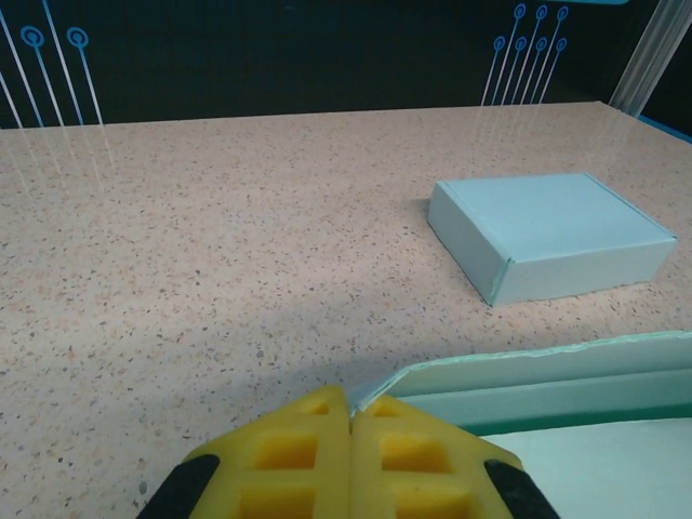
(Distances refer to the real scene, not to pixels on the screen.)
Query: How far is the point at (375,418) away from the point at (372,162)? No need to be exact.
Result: 39 cm
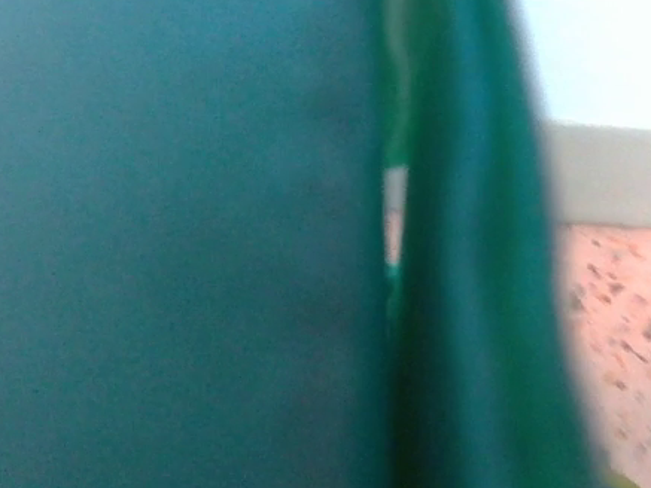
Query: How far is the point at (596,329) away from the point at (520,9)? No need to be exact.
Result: 9 cm
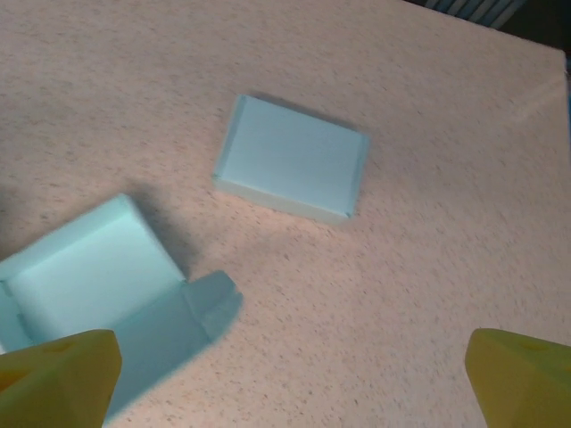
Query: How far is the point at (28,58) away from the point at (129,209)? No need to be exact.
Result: 22 cm
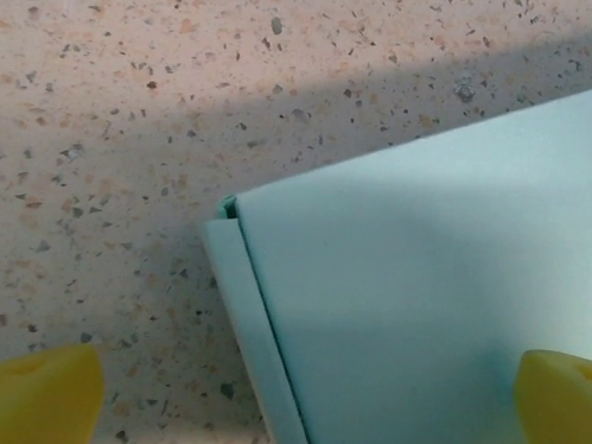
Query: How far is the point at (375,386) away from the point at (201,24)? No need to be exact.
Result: 11 cm
